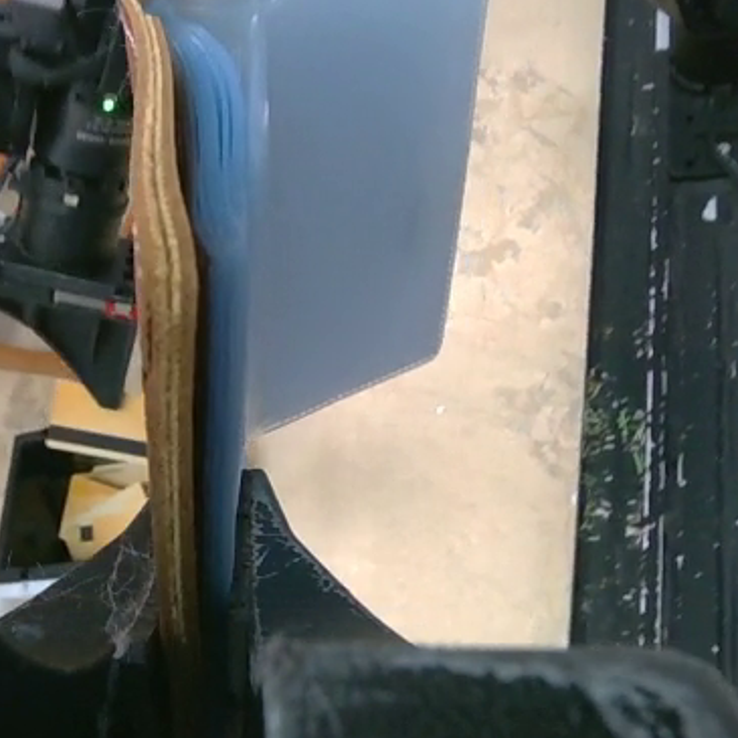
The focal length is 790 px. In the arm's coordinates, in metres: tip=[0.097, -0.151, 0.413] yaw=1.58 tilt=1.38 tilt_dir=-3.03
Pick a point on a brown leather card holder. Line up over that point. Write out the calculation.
Brown leather card holder: at (152, 231)
Going straight down, the gripper lands at: (563, 706)
Gap right in the picture ~ 0.029 m (measured in the arm's xy plane; from this camera angle, the point appears left of the landing spot)
Gap up in the picture ~ 0.003 m
Picture right, in the arm's axes = (cos(yaw), sin(yaw)) = (cos(1.58), sin(1.58)) = (-0.009, 1.000)
Picture up, in the arm's axes = (-sin(yaw), cos(yaw)) = (-1.000, -0.009)
Move = gap right * picture right + gap up * picture up = 0.029 * (-0.009, 1.000) + 0.003 * (-1.000, -0.009) = (-0.003, 0.029) m
Goal = tip + move = (0.097, -0.151) + (-0.003, 0.029) = (0.094, -0.122) m
Length of the move = sqrt((-0.003)**2 + 0.029**2) = 0.029 m
Lined up already (within 0.02 m)? 0.029 >= 0.02, so no
